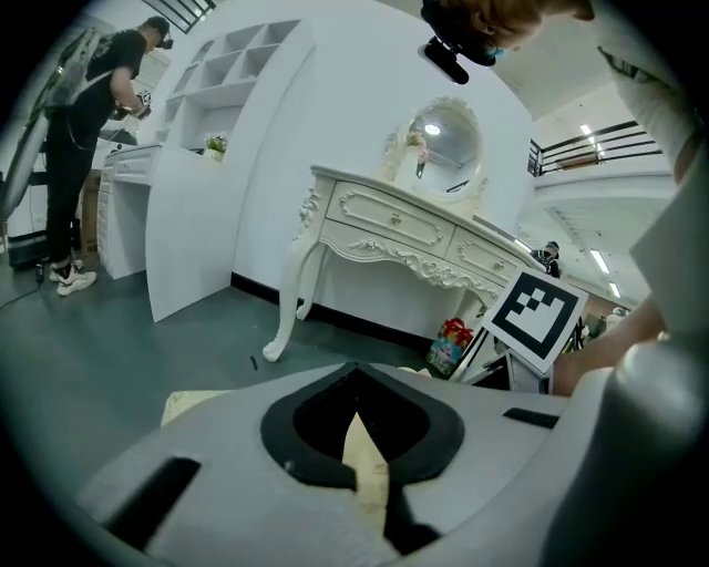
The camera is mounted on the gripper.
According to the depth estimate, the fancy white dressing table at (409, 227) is 47.6 centimetres from the camera.
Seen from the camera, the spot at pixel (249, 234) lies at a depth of 94.2 centimetres.
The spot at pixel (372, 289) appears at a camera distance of 100.6 centimetres.
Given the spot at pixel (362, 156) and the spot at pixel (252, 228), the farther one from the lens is the spot at pixel (252, 228).
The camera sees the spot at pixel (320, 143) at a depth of 78.3 centimetres.
